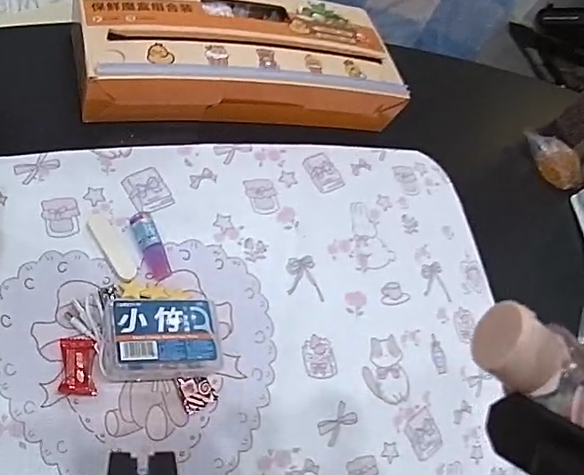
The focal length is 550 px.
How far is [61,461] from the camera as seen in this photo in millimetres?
342

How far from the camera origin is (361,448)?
44.9cm

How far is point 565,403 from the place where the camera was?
0.452 feet

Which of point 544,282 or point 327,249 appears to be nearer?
point 327,249

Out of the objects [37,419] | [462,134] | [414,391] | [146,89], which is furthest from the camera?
[462,134]

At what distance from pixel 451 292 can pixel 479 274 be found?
0.057 metres

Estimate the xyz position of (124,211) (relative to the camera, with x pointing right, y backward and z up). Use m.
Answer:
(-0.142, -0.452, 0.024)

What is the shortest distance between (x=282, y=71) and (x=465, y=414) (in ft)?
1.225

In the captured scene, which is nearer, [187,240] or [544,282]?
[187,240]

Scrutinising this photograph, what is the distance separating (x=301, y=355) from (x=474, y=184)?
35.3 cm

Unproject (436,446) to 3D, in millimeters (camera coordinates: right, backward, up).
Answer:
(146, -484, -188)

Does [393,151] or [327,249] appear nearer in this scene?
[327,249]

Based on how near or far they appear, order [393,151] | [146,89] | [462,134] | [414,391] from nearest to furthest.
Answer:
[146,89]
[414,391]
[393,151]
[462,134]

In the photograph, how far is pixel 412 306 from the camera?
0.540 metres

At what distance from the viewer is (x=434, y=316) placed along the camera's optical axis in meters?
0.547

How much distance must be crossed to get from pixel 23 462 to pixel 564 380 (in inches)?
13.77

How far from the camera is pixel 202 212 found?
1.586 feet

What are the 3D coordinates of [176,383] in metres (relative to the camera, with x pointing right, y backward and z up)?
(-0.087, -0.403, -0.112)

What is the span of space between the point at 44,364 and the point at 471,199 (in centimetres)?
51.9

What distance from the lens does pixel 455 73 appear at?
777mm

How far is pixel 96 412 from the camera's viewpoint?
36.9 cm

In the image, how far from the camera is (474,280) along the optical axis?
596 millimetres

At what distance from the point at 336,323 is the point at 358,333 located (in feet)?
0.081
